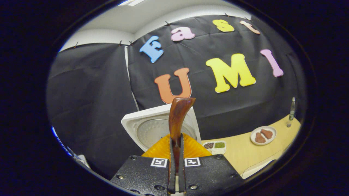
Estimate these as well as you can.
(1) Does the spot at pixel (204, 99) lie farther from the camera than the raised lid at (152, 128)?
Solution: Yes
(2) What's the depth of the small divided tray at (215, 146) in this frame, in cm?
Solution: Approximately 45.1cm.
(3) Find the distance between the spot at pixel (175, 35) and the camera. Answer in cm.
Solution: Estimated at 62.0cm.
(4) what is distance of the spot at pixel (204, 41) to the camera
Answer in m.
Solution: 0.561m from the camera.
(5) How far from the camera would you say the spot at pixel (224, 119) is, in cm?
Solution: I'd estimate 58.0cm.
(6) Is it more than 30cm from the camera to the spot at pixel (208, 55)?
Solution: Yes
